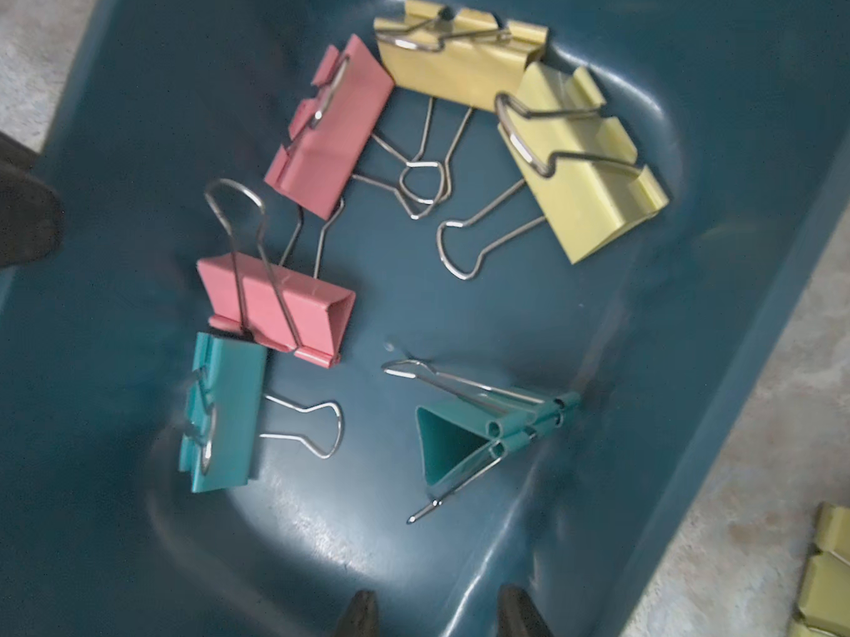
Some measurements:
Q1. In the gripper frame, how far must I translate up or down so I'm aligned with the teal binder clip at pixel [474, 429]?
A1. 24 mm up.

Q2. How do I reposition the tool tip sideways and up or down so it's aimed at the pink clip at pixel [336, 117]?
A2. 35 mm to the left, 95 mm up.

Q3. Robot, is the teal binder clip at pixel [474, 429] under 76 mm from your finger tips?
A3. Yes.

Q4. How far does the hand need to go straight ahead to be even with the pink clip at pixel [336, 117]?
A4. About 98 mm.

